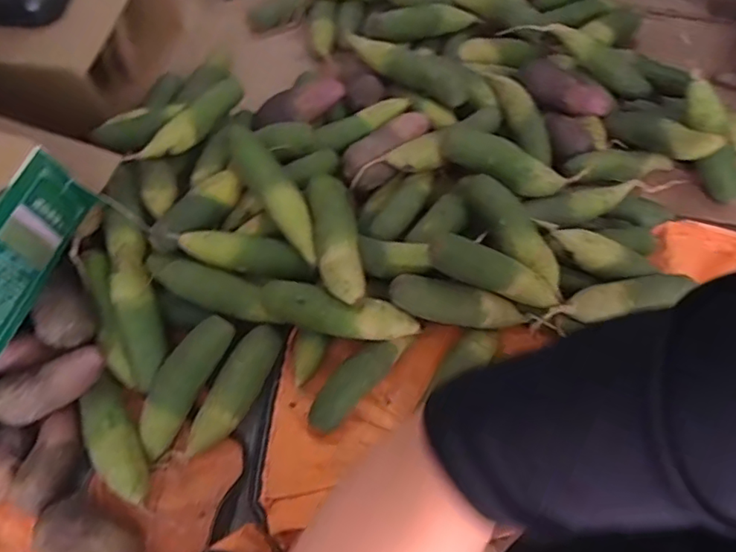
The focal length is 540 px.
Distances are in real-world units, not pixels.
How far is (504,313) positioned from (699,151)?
1.540 feet

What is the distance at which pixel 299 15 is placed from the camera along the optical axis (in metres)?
1.180

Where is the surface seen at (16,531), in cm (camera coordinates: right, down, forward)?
(-44.5, 32.4, 68.4)

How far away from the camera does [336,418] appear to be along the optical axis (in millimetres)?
753

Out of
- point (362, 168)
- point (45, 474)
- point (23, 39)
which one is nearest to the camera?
point (45, 474)

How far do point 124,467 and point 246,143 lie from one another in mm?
469

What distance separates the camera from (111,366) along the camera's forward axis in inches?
30.59

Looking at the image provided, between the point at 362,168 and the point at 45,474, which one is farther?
the point at 362,168

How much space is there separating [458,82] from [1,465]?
86.7 centimetres

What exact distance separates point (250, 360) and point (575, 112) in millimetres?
698

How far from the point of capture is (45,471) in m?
0.663

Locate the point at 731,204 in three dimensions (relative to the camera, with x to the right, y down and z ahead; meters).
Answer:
(0.625, -0.122, 0.939)

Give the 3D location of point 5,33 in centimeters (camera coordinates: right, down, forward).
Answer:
(-62.0, -41.5, 92.4)

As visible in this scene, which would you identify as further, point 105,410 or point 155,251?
point 155,251

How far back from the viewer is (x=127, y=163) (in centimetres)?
82.6

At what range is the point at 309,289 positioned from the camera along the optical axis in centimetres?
74.9

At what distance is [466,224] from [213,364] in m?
0.418

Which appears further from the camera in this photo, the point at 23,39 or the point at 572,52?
the point at 572,52

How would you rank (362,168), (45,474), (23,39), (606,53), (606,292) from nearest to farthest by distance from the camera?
(45,474), (606,292), (362,168), (23,39), (606,53)

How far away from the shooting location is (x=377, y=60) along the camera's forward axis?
0.949 meters

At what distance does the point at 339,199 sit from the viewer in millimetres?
766

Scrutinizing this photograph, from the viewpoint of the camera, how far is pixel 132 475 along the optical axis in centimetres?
68.0

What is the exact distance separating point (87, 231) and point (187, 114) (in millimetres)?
239
